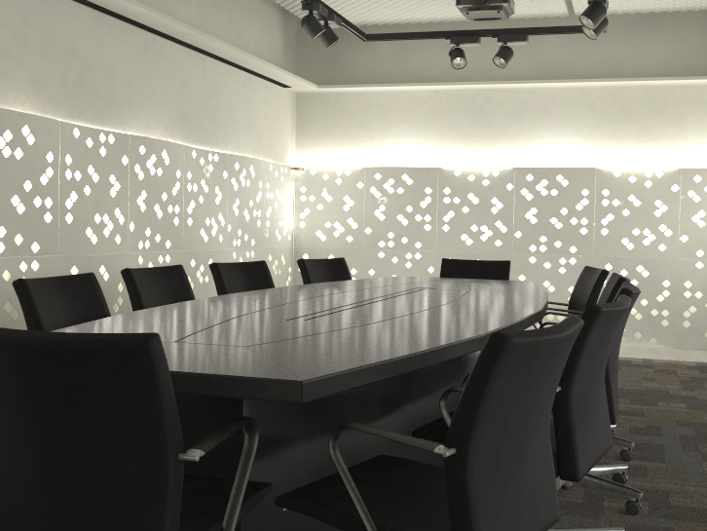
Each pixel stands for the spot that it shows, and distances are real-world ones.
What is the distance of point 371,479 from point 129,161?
335 centimetres

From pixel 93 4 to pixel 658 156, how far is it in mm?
4058

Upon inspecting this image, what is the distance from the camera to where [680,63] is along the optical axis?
621 cm

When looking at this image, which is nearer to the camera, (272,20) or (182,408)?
(182,408)

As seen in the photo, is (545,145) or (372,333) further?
(545,145)

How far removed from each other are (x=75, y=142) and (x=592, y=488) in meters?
2.93

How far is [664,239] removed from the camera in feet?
20.2

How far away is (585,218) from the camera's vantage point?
6.32 metres

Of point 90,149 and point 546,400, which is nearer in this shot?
point 546,400

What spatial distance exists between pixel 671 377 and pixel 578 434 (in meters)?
3.72

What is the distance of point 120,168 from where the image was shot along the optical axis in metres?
4.71

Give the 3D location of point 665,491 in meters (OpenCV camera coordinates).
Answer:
(1.13, 0.82, 3.09)

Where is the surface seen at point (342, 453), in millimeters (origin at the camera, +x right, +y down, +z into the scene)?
(-28, 487, 2247)

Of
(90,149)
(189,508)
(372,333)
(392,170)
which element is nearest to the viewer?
(189,508)

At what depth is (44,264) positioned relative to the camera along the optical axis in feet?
13.6

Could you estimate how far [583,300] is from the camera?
4.32 metres

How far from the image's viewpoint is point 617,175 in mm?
6378

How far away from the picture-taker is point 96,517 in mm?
1456

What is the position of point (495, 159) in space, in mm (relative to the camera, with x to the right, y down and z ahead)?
(1101, -824, 6660)

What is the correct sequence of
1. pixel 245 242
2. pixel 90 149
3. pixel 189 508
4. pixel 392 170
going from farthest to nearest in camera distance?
pixel 392 170, pixel 245 242, pixel 90 149, pixel 189 508

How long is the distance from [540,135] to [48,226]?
3.82 metres

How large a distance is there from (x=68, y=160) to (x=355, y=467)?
9.78 feet

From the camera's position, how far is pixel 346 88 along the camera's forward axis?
680 centimetres
